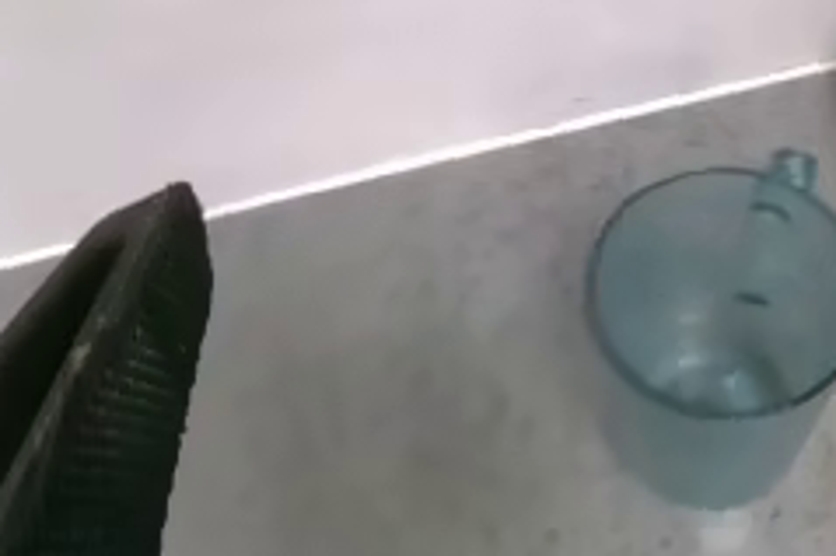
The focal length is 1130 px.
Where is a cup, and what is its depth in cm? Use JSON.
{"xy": [725, 298], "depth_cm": 42.2}
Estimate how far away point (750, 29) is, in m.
0.478
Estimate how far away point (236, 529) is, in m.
0.418
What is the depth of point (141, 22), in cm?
39.2
